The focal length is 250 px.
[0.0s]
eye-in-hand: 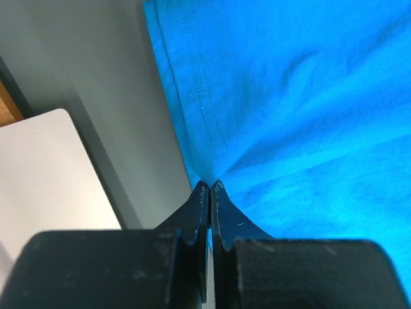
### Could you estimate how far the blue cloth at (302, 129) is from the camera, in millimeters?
180 mm

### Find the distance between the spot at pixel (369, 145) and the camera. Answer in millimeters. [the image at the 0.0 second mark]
179 mm

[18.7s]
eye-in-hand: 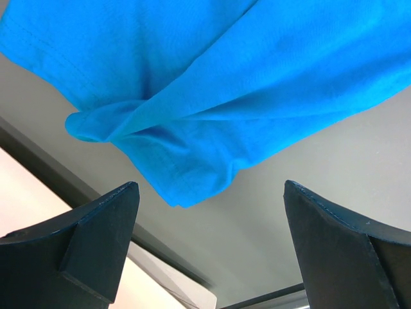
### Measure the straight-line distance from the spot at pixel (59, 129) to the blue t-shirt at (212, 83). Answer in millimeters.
151 mm

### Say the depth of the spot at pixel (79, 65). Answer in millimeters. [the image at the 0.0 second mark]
184 mm

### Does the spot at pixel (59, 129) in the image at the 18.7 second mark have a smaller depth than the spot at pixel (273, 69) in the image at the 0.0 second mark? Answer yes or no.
No

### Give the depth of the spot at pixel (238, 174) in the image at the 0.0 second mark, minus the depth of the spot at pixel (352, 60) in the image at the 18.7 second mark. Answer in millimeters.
54 mm

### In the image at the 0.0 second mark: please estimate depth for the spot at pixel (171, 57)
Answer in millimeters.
169 mm

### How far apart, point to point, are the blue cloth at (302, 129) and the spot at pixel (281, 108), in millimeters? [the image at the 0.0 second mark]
22 mm

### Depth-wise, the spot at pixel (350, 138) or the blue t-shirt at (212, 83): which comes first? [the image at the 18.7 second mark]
The blue t-shirt at (212, 83)

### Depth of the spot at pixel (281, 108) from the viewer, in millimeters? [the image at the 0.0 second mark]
175 mm

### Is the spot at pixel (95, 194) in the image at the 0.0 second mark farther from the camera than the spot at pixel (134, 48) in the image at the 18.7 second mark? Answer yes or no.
Yes

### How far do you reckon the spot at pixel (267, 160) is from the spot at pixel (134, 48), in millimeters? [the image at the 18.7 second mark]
124 mm

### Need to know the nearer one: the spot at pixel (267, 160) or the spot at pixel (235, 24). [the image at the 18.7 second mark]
The spot at pixel (235, 24)

